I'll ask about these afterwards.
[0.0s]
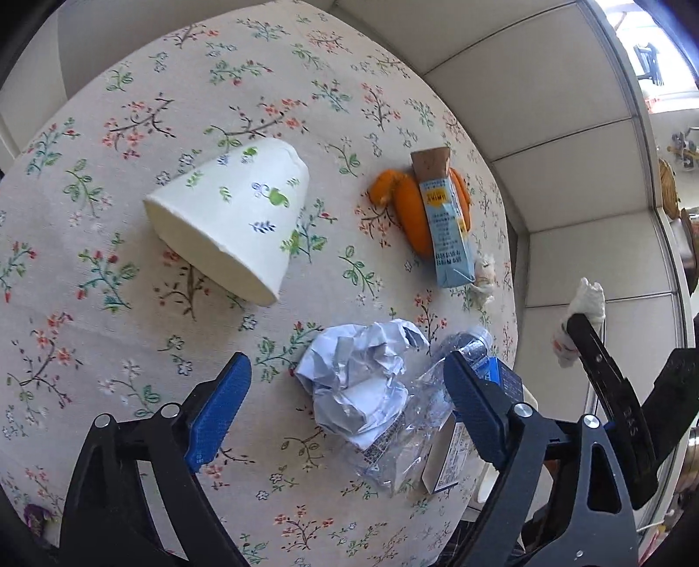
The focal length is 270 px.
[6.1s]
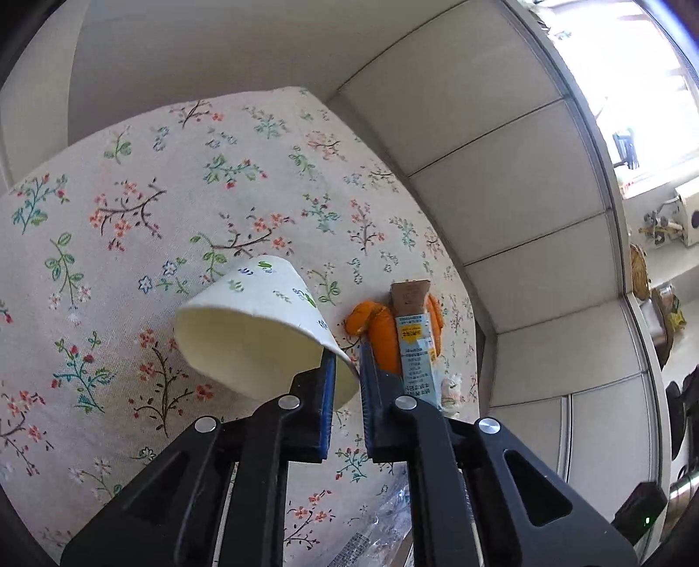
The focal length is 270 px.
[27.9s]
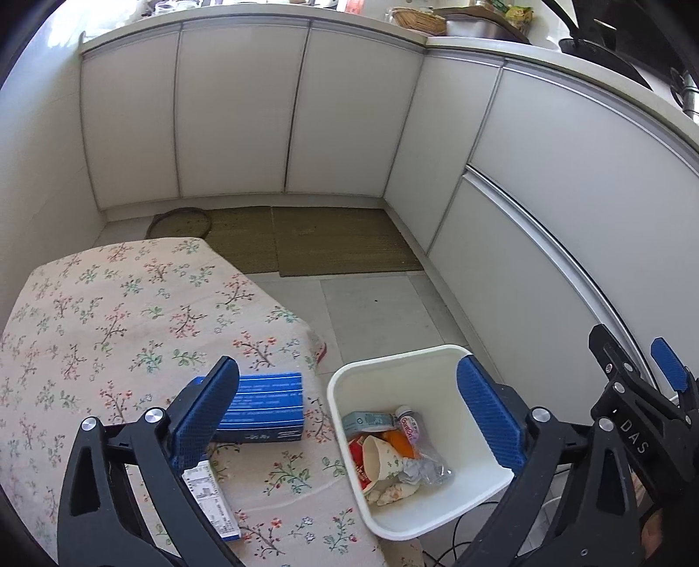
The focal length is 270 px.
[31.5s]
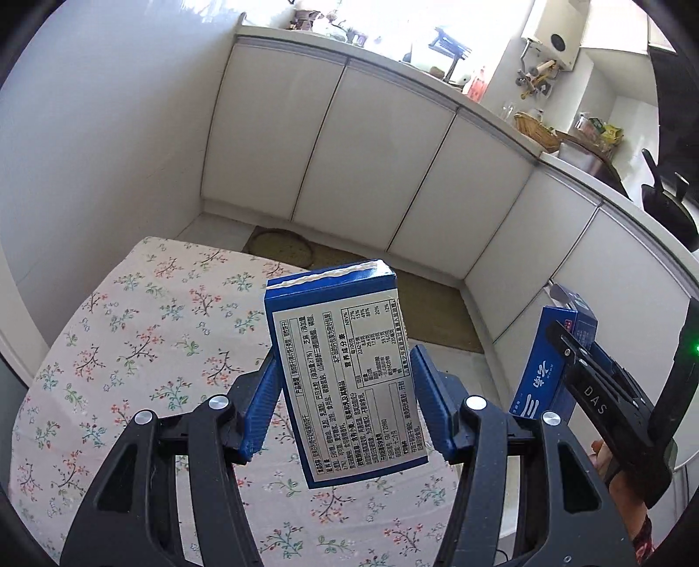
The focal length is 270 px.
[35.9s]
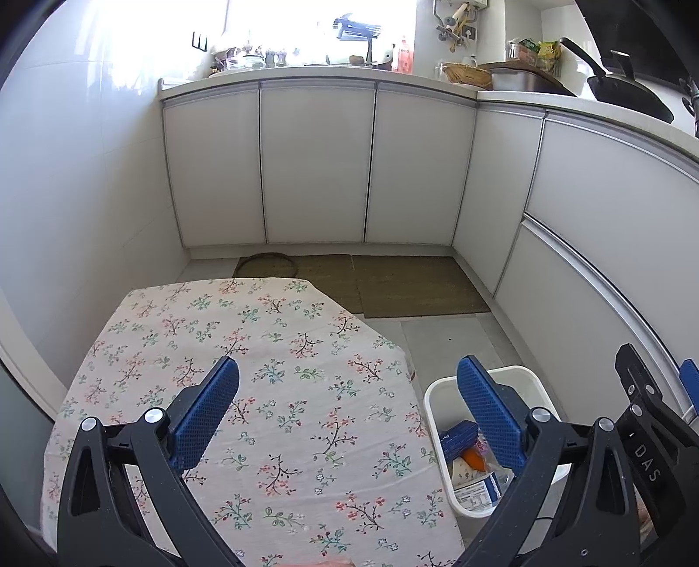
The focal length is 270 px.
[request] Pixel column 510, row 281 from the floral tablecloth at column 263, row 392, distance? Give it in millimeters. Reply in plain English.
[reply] About 764 mm apart.
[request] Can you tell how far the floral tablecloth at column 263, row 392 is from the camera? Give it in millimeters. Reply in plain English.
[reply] Roughly 347 mm.
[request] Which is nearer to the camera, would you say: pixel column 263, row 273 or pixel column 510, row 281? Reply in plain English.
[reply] pixel column 510, row 281
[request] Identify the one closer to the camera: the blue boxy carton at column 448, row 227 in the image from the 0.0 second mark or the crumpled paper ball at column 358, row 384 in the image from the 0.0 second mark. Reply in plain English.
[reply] The crumpled paper ball is nearer.
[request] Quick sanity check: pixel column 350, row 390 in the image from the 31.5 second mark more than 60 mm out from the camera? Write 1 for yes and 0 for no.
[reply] 1
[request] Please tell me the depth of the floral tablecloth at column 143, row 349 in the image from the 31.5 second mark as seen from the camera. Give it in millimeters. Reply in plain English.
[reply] Roughly 276 mm from the viewpoint.
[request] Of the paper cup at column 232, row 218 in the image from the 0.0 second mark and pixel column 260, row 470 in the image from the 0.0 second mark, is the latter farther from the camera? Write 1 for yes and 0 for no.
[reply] 1
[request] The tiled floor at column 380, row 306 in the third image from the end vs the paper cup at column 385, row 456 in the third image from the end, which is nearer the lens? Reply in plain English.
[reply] It looks like the paper cup is nearer.
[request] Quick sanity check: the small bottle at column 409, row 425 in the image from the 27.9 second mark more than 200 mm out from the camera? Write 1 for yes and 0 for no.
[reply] 1
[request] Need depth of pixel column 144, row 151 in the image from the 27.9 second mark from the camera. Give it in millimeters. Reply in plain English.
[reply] It's roughly 631 mm from the lens.
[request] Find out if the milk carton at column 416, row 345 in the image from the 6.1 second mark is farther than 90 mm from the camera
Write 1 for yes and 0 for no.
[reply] 1
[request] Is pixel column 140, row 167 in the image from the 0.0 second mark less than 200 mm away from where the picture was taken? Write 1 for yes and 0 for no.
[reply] 1
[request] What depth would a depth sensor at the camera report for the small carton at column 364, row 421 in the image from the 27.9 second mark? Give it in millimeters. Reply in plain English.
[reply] Looks like 428 mm.
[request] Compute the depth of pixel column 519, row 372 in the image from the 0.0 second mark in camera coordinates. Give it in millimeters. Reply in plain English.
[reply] Around 739 mm.
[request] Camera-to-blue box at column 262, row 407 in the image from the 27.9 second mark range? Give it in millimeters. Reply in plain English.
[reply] It's 221 mm away.
